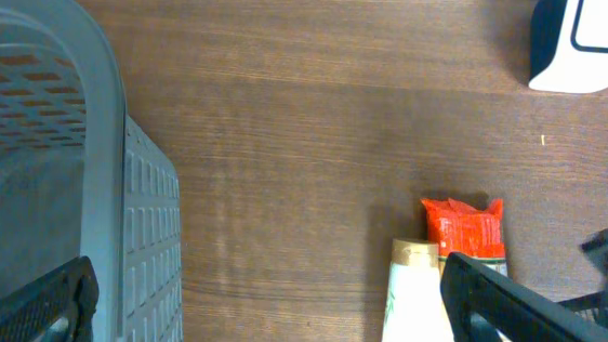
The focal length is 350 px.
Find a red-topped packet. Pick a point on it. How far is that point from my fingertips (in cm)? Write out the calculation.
Where the fingertips would meet: pixel (268, 274), depth: about 9.5 cm
Red-topped packet: pixel (463, 228), depth: about 38.2 cm
Forward = object depth - fingertip depth = 38.2 - 9.5 = 28.7 cm
Right of the fingertips: about 21.1 cm
Down from the fingertips: about 5.2 cm
Distance = sqrt(forward^2 + right^2 + down^2) = sqrt(28.7^2 + 21.1^2 + 5.2^2) = 36.0 cm
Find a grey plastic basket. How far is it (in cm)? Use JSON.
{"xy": [52, 183], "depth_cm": 43.1}
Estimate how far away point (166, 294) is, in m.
0.314
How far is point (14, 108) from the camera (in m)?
0.307
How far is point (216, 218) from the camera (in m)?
0.427
